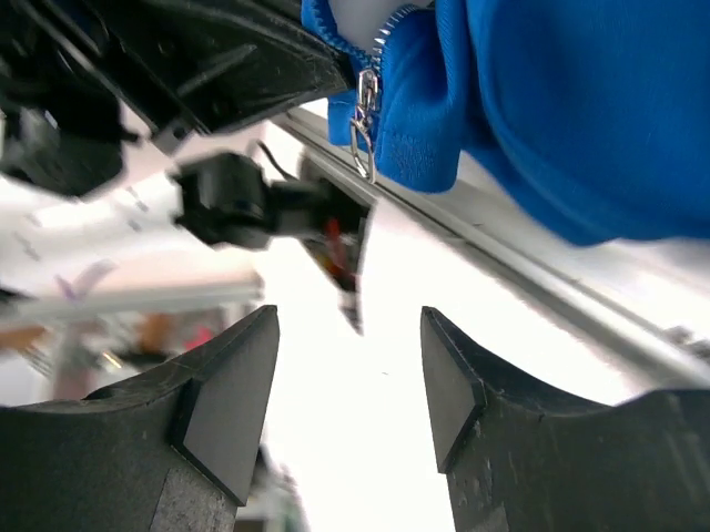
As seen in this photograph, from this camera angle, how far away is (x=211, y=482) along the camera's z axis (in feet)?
0.286

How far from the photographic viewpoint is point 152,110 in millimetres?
187

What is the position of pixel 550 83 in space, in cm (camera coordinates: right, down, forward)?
(4.8, -4.7, 11.2)

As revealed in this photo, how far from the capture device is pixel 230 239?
41.2 centimetres

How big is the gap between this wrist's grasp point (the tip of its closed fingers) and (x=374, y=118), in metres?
0.067

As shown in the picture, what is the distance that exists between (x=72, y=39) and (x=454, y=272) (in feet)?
0.766

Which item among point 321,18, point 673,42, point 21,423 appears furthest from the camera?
point 321,18

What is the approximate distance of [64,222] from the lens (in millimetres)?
391

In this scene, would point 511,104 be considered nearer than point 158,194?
Yes

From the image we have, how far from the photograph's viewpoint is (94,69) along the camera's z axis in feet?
0.571

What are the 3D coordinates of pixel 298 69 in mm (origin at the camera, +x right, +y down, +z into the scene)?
(-24, -69, 155)

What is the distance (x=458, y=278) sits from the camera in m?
0.288

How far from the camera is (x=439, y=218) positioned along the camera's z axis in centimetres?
31.3

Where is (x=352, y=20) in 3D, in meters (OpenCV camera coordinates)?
(-0.004, -0.074, 0.132)

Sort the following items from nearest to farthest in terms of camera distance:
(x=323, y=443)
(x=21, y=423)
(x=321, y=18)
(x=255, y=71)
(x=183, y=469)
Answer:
(x=21, y=423) → (x=183, y=469) → (x=321, y=18) → (x=255, y=71) → (x=323, y=443)

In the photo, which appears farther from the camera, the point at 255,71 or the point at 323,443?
the point at 323,443

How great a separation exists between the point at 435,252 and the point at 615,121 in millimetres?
202

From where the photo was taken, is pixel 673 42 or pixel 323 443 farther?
pixel 323 443

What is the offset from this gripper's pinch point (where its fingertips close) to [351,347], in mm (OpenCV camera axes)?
(-9, 71, 315)

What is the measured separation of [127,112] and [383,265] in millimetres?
222

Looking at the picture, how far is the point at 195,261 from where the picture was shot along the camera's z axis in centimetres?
71.3

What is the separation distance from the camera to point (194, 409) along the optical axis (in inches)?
3.09

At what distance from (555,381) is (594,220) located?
0.127m

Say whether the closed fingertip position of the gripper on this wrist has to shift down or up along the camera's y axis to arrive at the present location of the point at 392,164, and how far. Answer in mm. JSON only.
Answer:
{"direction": "up", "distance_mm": 49}

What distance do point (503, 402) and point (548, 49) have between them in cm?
9.1

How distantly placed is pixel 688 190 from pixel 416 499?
0.331 meters

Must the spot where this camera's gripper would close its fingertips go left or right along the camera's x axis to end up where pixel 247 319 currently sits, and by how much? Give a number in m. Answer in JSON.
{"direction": "left", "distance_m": 0.029}
